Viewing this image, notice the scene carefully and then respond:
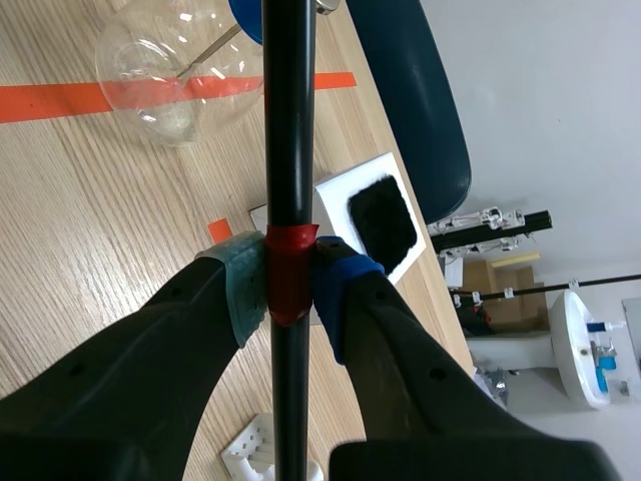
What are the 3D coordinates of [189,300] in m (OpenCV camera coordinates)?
(-0.029, 0.013, 0.083)

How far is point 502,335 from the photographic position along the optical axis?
237.5cm

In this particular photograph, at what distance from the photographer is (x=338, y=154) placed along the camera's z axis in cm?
47.7

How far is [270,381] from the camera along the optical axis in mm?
325

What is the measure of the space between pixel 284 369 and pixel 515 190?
1.961 meters

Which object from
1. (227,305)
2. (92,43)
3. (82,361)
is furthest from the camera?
(92,43)

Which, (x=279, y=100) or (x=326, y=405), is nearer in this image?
(x=279, y=100)

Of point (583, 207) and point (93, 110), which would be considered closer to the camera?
point (93, 110)

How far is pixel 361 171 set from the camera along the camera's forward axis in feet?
1.171

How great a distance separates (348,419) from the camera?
0.397 m

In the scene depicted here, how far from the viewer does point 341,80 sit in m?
0.518

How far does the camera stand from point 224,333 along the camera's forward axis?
0.099 m

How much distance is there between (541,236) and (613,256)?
42.2 cm

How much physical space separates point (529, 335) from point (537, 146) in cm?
119.2

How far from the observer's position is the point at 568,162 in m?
1.654

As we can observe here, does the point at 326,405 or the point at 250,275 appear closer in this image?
the point at 250,275

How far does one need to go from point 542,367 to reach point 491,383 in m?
0.308

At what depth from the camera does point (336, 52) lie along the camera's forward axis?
52.0 cm

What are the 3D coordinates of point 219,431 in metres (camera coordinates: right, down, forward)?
(-0.077, 0.139, 0.279)

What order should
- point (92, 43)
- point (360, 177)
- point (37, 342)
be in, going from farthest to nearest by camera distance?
1. point (360, 177)
2. point (92, 43)
3. point (37, 342)

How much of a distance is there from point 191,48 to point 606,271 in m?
2.530

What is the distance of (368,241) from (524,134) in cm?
152.8

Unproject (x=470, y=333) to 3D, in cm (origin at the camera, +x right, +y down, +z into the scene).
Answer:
(91.3, 60.3, 248.1)
